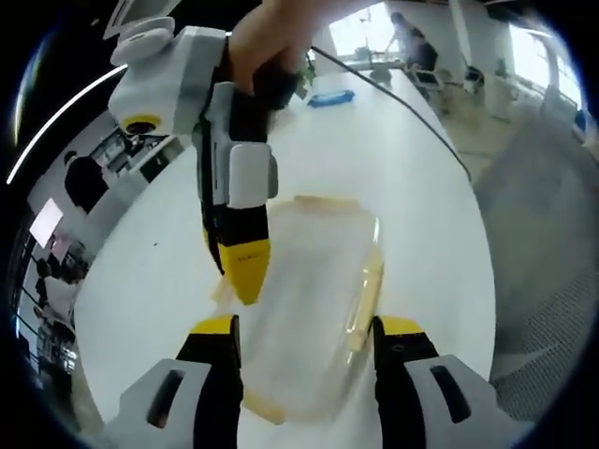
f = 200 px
<question>How far are the surface at 143,224 and the white table @ 393,150 from each other? Use cm. A rough figure will do. Leave out the unit.</question>
<answer>72</answer>
<question>how far away is the white table @ 393,150 from the camera in this shot
Use cm. A rough figure will do. Leave out the unit.</question>
<answer>35</answer>
<question>Please compute the straight-line distance between the surface at 279,145 and the surface at 307,240. Use cm. A rough figure will do. Leave out the unit.</question>
<answer>36</answer>
<question>Which lies at a shorter distance from the camera: the surface at 257,354 or the surface at 434,329?</question>
<answer>surface at 434,329</answer>
<question>Which one's nearer, the surface at 151,228 or the surface at 269,348?</question>
<answer>surface at 269,348</answer>
<question>the camera and the surface at 307,240 more than 38 cm apart?</question>
<answer>No.</answer>
